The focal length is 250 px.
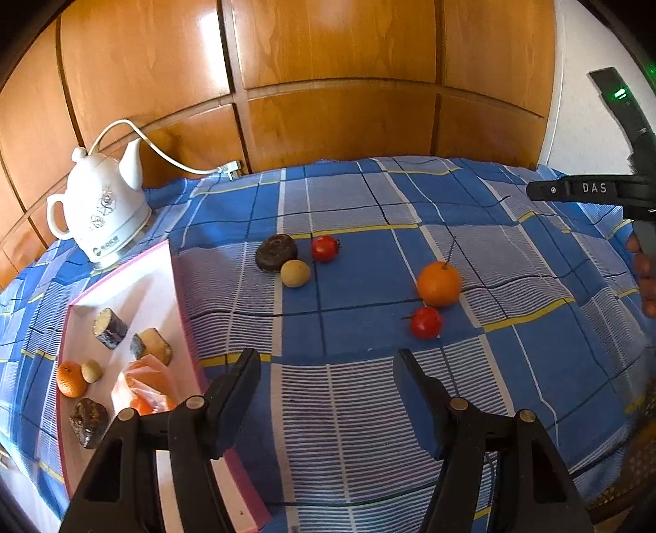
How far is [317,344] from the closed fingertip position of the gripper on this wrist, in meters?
0.068

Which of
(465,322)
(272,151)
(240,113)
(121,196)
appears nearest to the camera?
(465,322)

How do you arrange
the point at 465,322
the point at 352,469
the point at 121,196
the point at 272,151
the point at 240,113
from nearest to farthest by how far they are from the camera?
the point at 352,469 < the point at 465,322 < the point at 121,196 < the point at 240,113 < the point at 272,151

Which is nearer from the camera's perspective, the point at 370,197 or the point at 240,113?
the point at 370,197

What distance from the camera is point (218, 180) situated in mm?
421

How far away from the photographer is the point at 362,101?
0.372m

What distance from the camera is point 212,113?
1.135ft

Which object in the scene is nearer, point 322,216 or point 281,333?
point 281,333

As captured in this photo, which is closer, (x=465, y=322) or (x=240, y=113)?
(x=465, y=322)

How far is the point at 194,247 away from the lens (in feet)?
0.924

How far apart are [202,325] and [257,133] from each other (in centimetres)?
37.3

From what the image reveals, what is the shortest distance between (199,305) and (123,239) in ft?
0.750

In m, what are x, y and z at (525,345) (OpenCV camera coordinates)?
(0.182, 0.055, 0.172)

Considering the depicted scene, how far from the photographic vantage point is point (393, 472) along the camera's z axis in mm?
122

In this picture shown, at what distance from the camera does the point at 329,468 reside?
5.04 inches

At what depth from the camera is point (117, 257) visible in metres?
0.299

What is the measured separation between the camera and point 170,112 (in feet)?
1.045

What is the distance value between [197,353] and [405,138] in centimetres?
51.2

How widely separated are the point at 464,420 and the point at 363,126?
1.617 feet

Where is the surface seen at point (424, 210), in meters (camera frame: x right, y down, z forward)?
(0.134, -0.102, 0.313)

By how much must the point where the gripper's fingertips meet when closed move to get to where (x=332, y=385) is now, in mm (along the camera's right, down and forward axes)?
(5, 37, 41)

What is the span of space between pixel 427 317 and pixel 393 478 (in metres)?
0.120

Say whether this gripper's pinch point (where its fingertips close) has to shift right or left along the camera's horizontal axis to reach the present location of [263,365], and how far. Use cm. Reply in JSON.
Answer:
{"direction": "left", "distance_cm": 4.6}

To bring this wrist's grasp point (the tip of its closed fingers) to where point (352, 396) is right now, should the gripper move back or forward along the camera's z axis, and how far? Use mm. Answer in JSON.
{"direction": "forward", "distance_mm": 35}

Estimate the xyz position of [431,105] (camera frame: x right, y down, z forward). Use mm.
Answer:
(211, -361, 378)

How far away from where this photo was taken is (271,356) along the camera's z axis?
7.29 inches

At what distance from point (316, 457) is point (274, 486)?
35 mm
